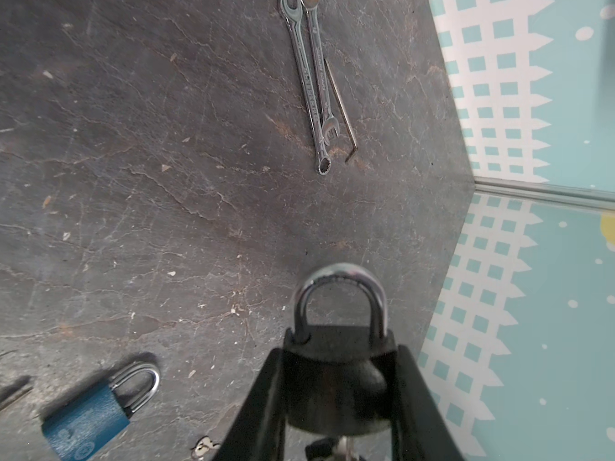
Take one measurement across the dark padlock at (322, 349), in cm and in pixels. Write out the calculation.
Actual size ≈ 3.2 cm
Edge pixels: (283, 349), (396, 349)
Apparent size = 396 - 283 = 113 px
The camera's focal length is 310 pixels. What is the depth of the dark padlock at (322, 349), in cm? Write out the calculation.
Distance from the camera = focal length · actual size / apparent size = 310 · 3.2 / 113 = 8.8 cm
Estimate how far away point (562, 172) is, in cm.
69.7
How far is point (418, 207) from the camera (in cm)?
56.1
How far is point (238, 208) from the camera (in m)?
0.272
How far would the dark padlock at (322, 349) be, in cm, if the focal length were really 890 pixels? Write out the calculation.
Distance from the camera = focal length · actual size / apparent size = 890 · 3.2 / 113 = 25.2 cm
